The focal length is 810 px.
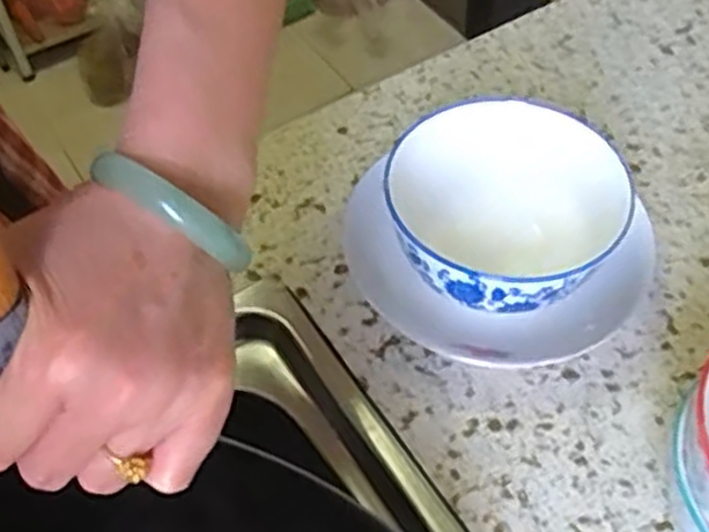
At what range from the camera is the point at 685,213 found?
0.51 m

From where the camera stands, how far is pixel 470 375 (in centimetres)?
44.3

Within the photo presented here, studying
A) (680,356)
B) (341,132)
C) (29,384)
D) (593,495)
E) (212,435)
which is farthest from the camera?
(341,132)

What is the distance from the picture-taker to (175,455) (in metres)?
0.27

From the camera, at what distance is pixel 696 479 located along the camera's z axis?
0.34 metres

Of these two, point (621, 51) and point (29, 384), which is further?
point (621, 51)

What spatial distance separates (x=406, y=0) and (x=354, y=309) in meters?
1.57

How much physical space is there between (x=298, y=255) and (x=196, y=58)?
0.716ft

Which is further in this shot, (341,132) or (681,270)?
(341,132)

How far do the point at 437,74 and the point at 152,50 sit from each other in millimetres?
332

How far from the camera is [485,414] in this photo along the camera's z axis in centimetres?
43.0

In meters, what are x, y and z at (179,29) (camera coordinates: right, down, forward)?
(-0.063, -0.086, 0.291)

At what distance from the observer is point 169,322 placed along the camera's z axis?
26.8 centimetres

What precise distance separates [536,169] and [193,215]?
25.8cm

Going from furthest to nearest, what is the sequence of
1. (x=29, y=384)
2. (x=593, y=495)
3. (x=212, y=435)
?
(x=593, y=495), (x=212, y=435), (x=29, y=384)

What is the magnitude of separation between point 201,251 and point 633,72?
1.373ft

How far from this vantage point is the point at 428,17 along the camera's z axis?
1863mm

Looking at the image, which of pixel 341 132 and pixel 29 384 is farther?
pixel 341 132

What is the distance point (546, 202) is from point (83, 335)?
0.999 ft

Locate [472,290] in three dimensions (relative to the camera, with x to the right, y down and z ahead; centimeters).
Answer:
(5.9, 1.3, 41.2)

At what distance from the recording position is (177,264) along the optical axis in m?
0.28

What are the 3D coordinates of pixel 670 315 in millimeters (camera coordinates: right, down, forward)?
(178, 28, 466)

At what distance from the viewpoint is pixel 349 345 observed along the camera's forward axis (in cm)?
45.7
